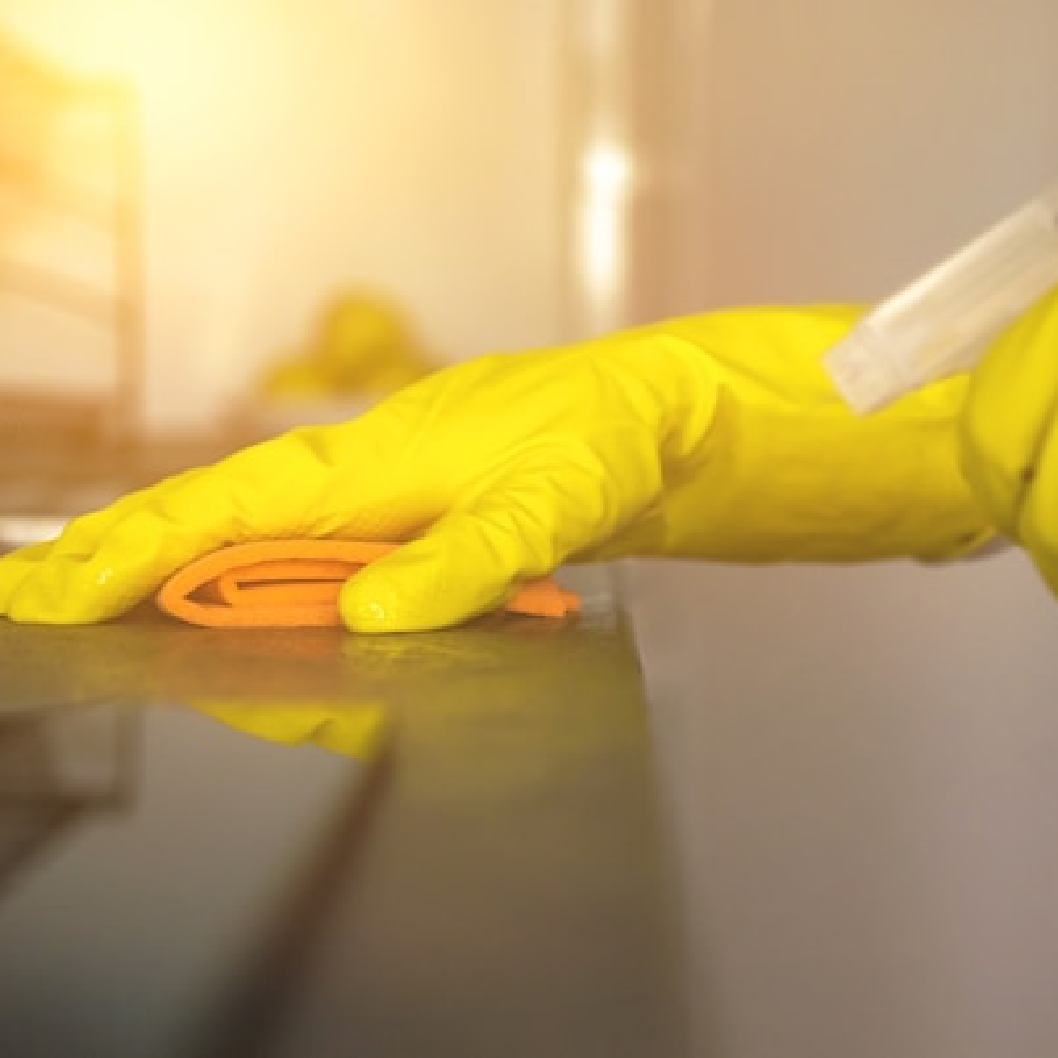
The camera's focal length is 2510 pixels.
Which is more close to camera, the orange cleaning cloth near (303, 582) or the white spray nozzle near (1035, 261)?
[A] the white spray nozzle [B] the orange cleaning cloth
A
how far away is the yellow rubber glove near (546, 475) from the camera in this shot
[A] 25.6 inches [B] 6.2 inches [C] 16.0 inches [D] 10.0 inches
A
